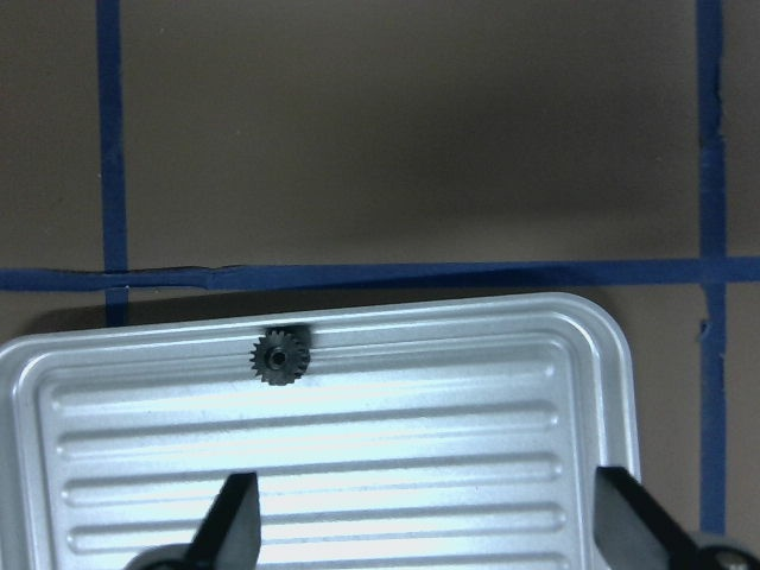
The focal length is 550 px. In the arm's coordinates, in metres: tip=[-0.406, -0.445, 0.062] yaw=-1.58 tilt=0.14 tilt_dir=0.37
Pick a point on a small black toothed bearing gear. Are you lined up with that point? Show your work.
Small black toothed bearing gear: pixel (280, 359)
Spot straight below the gripper: (420, 430)
Gap right in the image: about -0.055 m
Gap up in the image: about 0.030 m
Image right, in the arm's axes = (cos(yaw), sin(yaw)) = (cos(-1.58), sin(-1.58)) = (-0.009, -1.000)
Image up, in the arm's axes = (-sin(yaw), cos(yaw)) = (1.000, -0.009)
Move = gap right * image right + gap up * image up = -0.055 * (-0.009, -1.000) + 0.030 * (1.000, -0.009) = (0.030, 0.055) m
Target = tip + move = (-0.406, -0.445) + (0.030, 0.055) = (-0.376, -0.390) m
Distance to move = sqrt(0.030^2 + 0.055^2) = 0.063 m
Lined up (within 0.02 m)? 0.063 >= 0.02, so no
